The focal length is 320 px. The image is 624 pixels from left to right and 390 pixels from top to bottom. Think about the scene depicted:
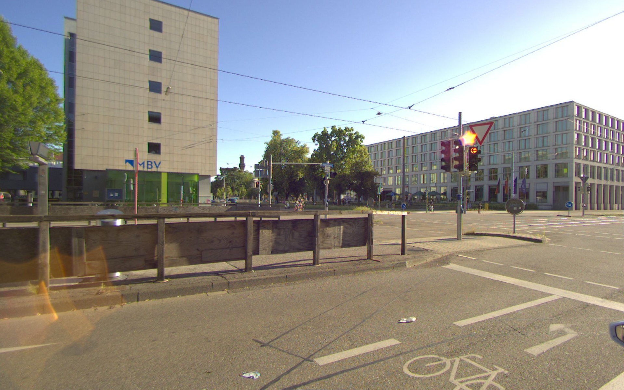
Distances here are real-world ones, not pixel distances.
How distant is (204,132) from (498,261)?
36.7 m

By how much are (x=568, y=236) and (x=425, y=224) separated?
6264mm

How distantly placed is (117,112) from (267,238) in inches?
1404

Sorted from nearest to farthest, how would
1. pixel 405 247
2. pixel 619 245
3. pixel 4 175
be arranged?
pixel 405 247 < pixel 619 245 < pixel 4 175

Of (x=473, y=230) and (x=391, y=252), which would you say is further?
(x=473, y=230)

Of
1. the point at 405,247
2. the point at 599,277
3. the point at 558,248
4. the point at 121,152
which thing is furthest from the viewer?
the point at 121,152

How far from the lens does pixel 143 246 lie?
16.2ft

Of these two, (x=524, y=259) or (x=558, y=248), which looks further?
(x=558, y=248)

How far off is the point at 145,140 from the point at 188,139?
14.8ft

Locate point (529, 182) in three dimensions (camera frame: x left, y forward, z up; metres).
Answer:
(-51.47, 76.37, 3.42)

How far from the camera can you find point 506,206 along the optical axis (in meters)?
13.3

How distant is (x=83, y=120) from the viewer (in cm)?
3244

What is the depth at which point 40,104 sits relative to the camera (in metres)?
30.0

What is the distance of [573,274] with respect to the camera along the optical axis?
6569 mm

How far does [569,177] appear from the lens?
229 feet

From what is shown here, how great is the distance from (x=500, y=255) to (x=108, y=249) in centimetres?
883

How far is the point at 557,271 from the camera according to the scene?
6.72m

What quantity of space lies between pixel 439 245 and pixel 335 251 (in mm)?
3533

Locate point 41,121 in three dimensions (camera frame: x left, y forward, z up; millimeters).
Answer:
(22041, 25828, 5870)

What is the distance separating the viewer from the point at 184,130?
37333 mm

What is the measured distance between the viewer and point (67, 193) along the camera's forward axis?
4312cm

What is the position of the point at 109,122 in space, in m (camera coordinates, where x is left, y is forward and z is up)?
(21.56, 33.58, 7.56)

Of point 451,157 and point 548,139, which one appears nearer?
point 451,157
